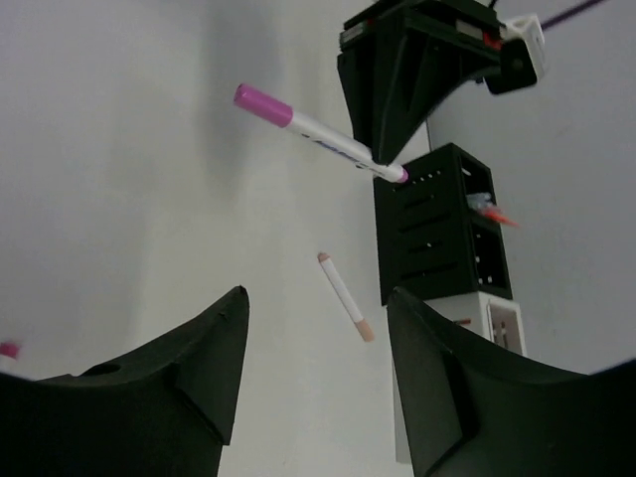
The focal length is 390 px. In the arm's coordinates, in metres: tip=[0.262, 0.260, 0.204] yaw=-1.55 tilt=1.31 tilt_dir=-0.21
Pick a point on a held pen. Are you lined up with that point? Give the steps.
Held pen: pixel (313, 132)
Spot straight below the gripper: (135, 349)
Error right in the picture ≈ 0.023 m
Error up in the picture ≈ 0.106 m
Picture right, in the arm's axes = (cos(yaw), sin(yaw)) = (cos(-1.55), sin(-1.55)) = (0.021, -1.000)
Picture up, in the arm's axes = (-sin(yaw), cos(yaw)) = (1.000, 0.021)
Move = error right × picture right + error up × picture up = 0.023 × (0.021, -1.000) + 0.106 × (1.000, 0.021) = (0.106, -0.021) m
Target = tip + move = (0.262, 0.260) + (0.106, -0.021) = (0.368, 0.239) m
Length of the move = √(0.106² + (-0.021)²) = 0.108 m
Lined up (within 0.02 m)? 0.108 ≥ 0.02, so no
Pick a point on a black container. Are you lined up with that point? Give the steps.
Black container: pixel (442, 224)
Spot straight below the gripper: (135, 349)
Error right in the picture ≈ 0.297 m
Error up in the picture ≈ 0.157 m
Picture right, in the arm's axes = (cos(yaw), sin(yaw)) = (cos(-1.55), sin(-1.55)) = (0.021, -1.000)
Picture up, in the arm's axes = (-sin(yaw), cos(yaw)) = (1.000, 0.021)
Move = error right × picture right + error up × picture up = 0.297 × (0.021, -1.000) + 0.157 × (1.000, 0.021) = (0.163, -0.294) m
Target = tip + move = (0.262, 0.260) + (0.163, -0.294) = (0.425, -0.034) m
Length of the move = √(0.163² + (-0.294)²) = 0.336 m
Lined up (within 0.02 m)? 0.336 ≥ 0.02, so no
